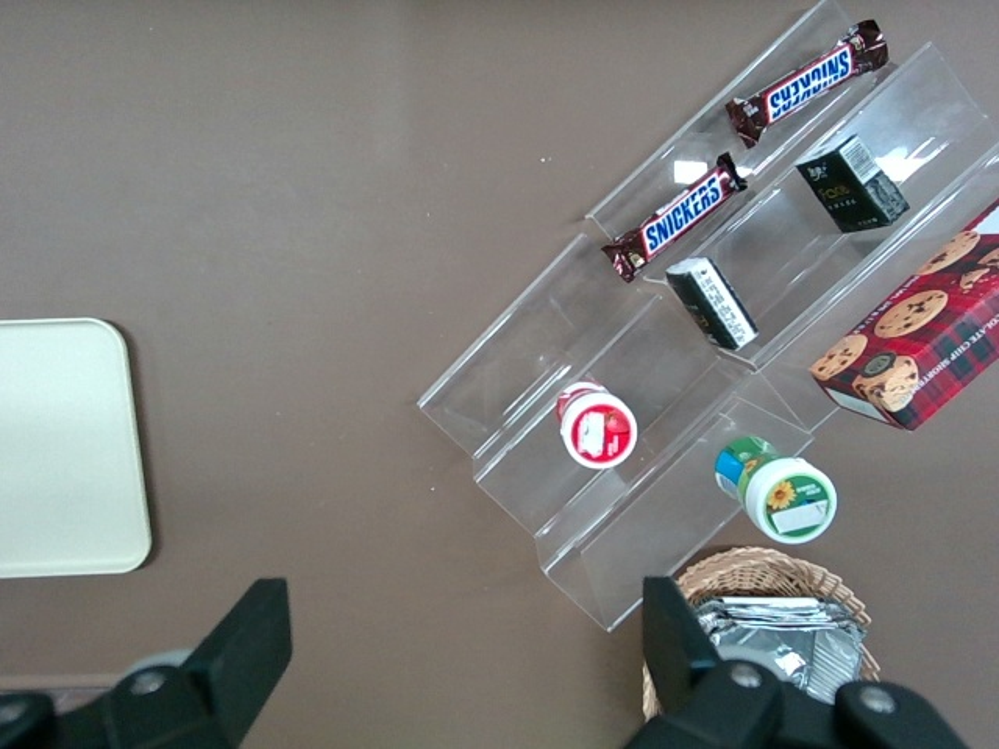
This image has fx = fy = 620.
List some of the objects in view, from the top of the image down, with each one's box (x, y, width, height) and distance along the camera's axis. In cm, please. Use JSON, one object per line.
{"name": "clear plastic organizer", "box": [587, 0, 306, 247], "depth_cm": 57.8}
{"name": "small black box", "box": [798, 136, 112, 97], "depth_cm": 43.6}
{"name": "brown chocolate bar", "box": [603, 153, 143, 129], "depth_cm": 50.1}
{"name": "small black box", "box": [667, 257, 92, 94], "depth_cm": 42.5}
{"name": "white red round container", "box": [556, 381, 82, 89], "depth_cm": 40.8}
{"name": "white green round container", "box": [715, 435, 122, 110], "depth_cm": 36.5}
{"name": "wicker basket", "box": [643, 548, 237, 171], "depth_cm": 62.3}

